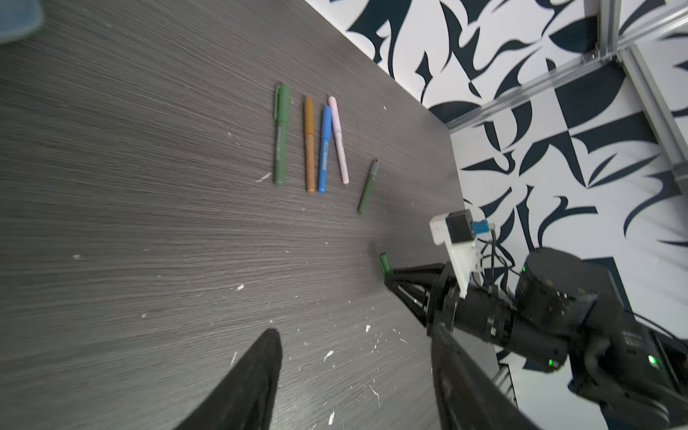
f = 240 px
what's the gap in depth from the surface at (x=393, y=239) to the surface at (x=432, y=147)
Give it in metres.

0.255

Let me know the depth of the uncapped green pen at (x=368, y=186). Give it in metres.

0.426

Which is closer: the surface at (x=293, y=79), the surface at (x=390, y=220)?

surface at (x=293, y=79)

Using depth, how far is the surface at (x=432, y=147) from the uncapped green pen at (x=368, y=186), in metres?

0.374

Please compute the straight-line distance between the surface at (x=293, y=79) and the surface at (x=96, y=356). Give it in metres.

0.352

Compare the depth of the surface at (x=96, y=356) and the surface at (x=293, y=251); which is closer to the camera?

surface at (x=96, y=356)

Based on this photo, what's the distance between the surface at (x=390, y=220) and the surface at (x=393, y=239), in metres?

0.034

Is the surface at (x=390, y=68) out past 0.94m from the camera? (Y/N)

N.

